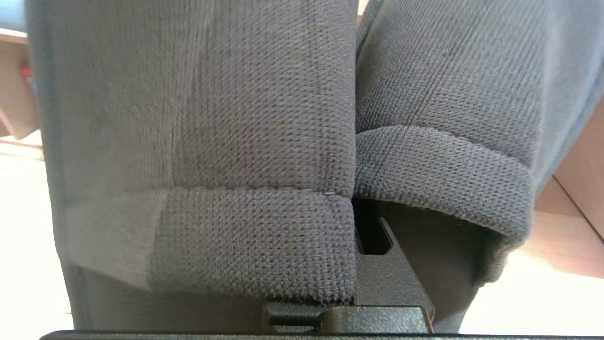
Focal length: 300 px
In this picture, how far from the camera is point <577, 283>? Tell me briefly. Relative to the camera, point <577, 283> sits at a depth of 92.9 centimetres.
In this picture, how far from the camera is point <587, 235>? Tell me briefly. Relative to the camera, point <587, 235> sits at a depth of 108.1 centimetres.
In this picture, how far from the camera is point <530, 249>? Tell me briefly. Relative to the camera, point <530, 249> sits at a depth of 100.5 centimetres.
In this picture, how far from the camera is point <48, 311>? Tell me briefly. Relative to the camera, point <48, 311> sits at a depth of 68.3 centimetres.
